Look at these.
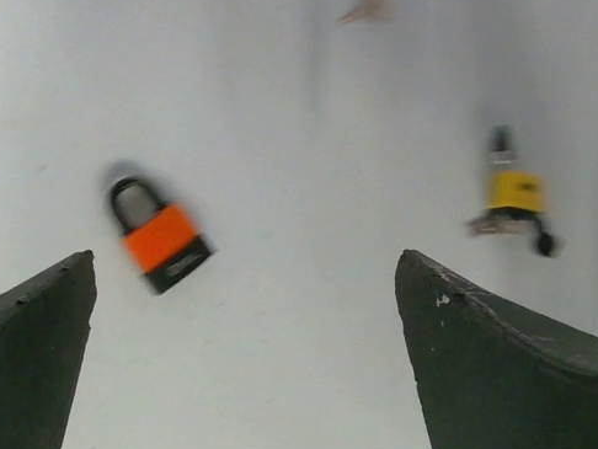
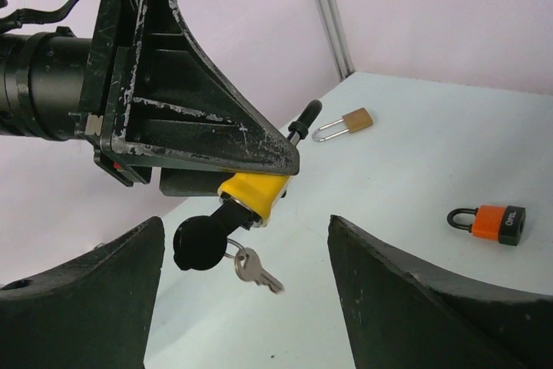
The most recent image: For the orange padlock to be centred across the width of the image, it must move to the left.
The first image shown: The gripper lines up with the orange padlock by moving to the left.
